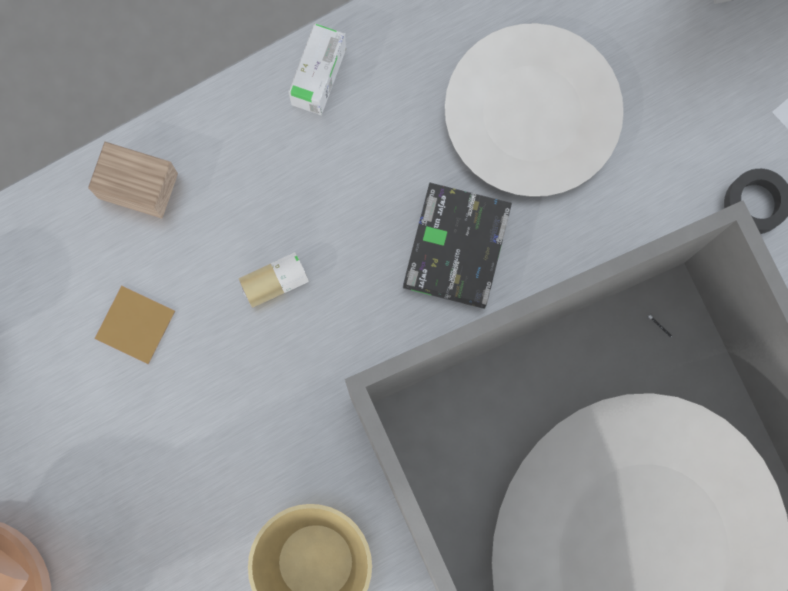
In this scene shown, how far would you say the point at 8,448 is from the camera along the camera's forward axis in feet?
3.563

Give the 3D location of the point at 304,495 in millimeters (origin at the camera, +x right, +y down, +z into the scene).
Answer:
(-70, 157, 1082)

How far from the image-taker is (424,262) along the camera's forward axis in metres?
1.086

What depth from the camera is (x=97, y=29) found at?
6.952ft

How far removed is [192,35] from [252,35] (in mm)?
92

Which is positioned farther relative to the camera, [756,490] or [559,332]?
[559,332]

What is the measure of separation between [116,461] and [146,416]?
0.042m

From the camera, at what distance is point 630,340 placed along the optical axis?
109.9 cm

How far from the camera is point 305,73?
3.591ft

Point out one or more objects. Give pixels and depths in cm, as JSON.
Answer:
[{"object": "cup", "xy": [309, 552], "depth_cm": 107.1}, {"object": "battery", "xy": [273, 279], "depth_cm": 108.2}]

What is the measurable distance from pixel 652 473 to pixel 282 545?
289 millimetres

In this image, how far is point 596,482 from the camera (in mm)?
1032

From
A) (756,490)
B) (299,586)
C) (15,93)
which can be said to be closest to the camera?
(756,490)

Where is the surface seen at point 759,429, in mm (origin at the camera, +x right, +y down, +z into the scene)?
(289, 106, 1089)

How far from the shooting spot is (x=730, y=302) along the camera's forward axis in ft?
3.397

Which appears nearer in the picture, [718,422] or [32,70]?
[718,422]

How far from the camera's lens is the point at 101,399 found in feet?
3.583

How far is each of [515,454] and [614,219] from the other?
20.7cm
